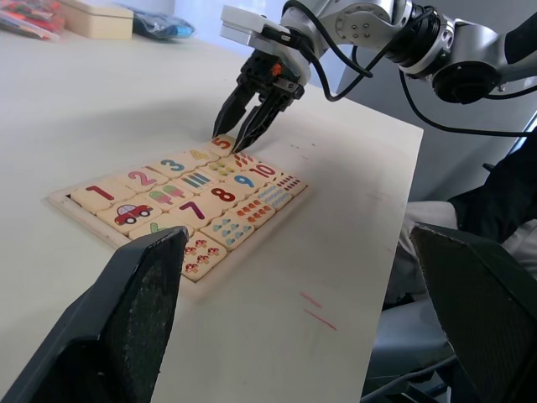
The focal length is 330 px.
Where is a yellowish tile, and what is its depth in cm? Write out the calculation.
Position in the image: (127, 214)
Edge pixels: (108, 224), (155, 204)
Size in pixels = √((155 - 108)² + (224 - 204)²) = 51 px
True size ≈ 3.6 cm
Distance from the camera = focal length × true size / size in pixels = 330 × 3.6 / 51 = 23.3 cm
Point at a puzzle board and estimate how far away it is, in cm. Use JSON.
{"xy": [232, 199], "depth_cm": 27.4}
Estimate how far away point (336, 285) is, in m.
0.229
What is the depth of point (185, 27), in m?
0.738
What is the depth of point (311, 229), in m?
0.279
